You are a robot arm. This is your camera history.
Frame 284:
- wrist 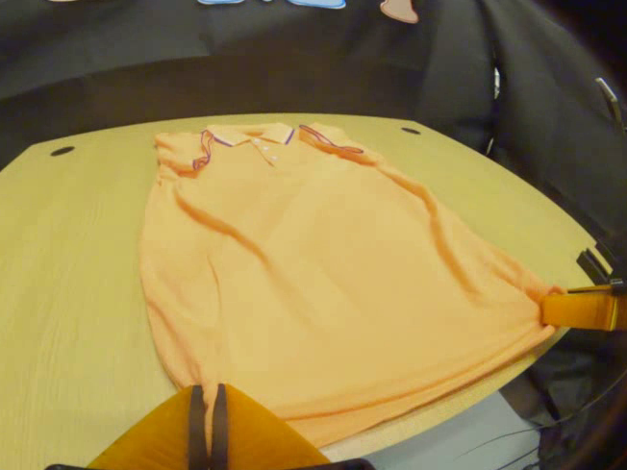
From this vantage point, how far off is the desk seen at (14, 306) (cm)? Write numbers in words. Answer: sixteen centimetres
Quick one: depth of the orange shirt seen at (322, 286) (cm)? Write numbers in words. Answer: twenty-four centimetres
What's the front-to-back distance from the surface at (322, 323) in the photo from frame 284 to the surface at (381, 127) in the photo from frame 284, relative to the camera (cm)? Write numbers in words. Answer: fifty-seven centimetres
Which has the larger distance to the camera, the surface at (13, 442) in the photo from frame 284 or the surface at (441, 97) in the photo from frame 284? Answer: the surface at (441, 97) in the photo from frame 284
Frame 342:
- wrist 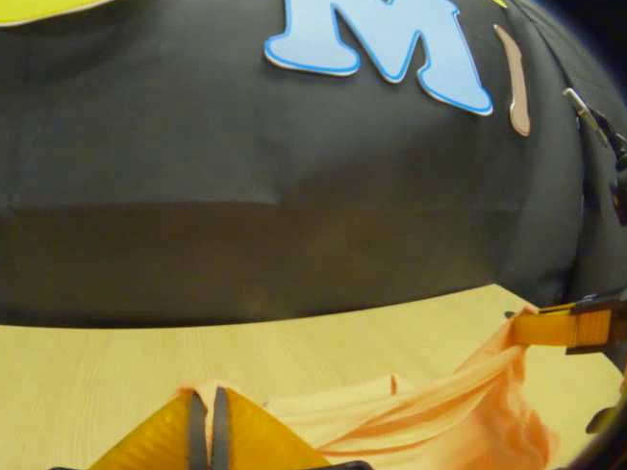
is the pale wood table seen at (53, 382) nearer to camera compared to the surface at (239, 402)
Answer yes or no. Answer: no
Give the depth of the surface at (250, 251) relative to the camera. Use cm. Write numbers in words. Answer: thirty-four centimetres
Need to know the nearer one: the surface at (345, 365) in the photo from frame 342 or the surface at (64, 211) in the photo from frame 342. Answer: the surface at (64, 211) in the photo from frame 342
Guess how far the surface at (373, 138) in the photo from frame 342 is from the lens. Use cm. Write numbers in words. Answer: thirty-eight centimetres
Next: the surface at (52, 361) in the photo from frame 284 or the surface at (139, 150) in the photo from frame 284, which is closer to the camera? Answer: the surface at (52, 361) in the photo from frame 284
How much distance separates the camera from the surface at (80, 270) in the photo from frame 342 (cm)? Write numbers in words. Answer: twenty-six centimetres
